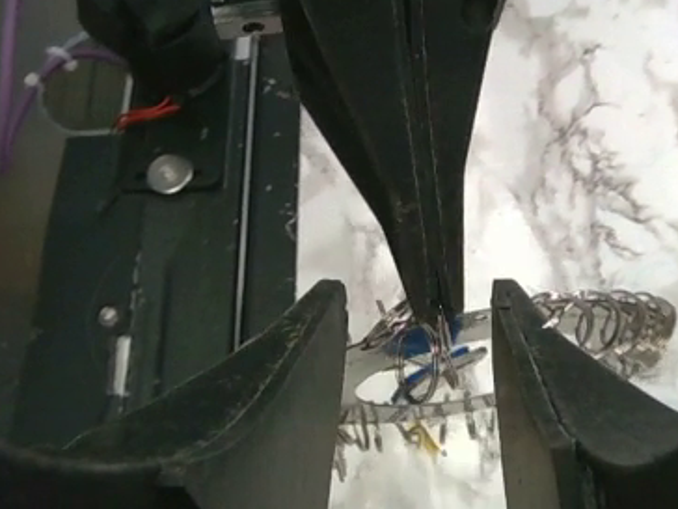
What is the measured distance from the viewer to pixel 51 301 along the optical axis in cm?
48.7

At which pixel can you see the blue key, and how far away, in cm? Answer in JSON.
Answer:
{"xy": [410, 345], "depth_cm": 19.8}

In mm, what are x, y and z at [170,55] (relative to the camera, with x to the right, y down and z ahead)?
(-109, -131, 489)

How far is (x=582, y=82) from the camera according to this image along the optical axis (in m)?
0.502

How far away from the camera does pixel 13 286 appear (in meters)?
0.494

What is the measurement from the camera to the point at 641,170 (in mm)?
469

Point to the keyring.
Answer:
[604,306]

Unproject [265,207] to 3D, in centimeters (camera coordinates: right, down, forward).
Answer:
(-4.7, -3.2, 49.8)

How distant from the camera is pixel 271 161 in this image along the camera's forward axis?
1.679ft

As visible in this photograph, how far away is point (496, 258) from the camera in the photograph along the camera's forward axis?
0.459 m

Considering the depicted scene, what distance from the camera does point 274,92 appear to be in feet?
1.758

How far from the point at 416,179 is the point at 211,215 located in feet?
1.143

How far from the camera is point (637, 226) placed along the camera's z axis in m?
0.453

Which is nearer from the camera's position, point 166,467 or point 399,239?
point 166,467

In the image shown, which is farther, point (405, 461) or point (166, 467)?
point (405, 461)

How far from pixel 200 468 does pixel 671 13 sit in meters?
0.560

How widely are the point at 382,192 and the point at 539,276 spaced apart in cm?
30.7

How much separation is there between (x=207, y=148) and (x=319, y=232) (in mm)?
102

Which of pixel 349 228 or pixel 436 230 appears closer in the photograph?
pixel 436 230
